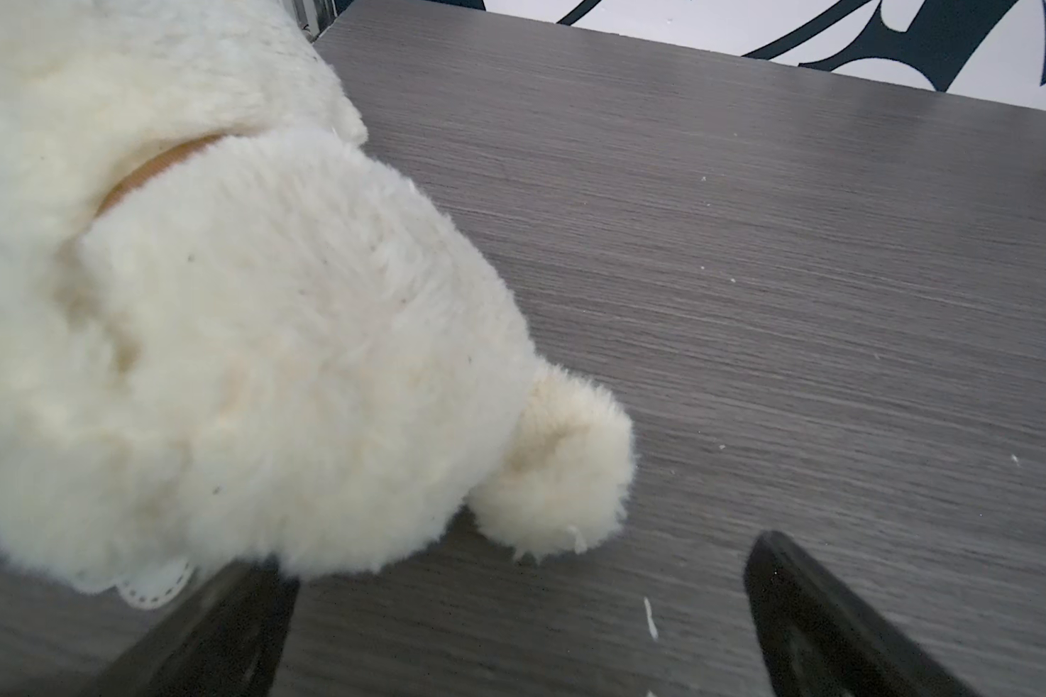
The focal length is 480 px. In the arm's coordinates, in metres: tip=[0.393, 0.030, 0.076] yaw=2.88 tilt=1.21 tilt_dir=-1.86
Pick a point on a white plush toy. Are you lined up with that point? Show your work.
White plush toy: pixel (149, 288)
Spot straight below the gripper: (491, 626)
Offset right in the image ≈ -0.068 m
Offset up in the image ≈ 0.031 m
Image right, in the arm's axes = (cos(yaw), sin(yaw)) = (cos(2.88), sin(2.88)) = (-0.966, 0.259)
Image up, in the arm's axes = (-sin(yaw), cos(yaw)) = (-0.259, -0.966)
Move = offset right · image right + offset up · image up = -0.068 · (-0.966, 0.259) + 0.031 · (-0.259, -0.966) = (0.058, -0.048) m
New position = tip + move = (0.393, 0.030) + (0.058, -0.048) = (0.451, -0.018) m
Distance to move = √(0.058² + (-0.048)²) = 0.075 m
Lined up (within 0.02 m)? 0.075 ≥ 0.02, so no
